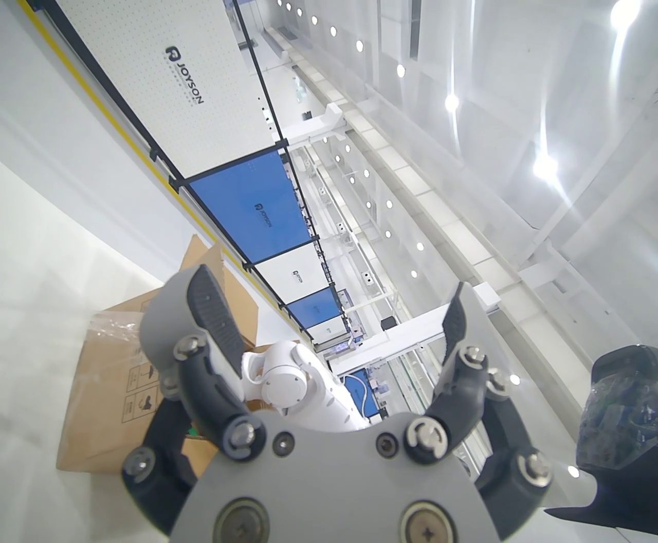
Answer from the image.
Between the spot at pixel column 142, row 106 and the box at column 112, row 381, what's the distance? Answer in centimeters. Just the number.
237.5
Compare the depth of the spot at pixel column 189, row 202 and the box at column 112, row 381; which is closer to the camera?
box at column 112, row 381
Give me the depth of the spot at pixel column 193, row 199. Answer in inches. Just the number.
100.7
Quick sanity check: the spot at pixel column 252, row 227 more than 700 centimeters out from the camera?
No.
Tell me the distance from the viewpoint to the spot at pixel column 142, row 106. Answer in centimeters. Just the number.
179.3
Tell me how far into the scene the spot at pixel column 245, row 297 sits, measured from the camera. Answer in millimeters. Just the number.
650
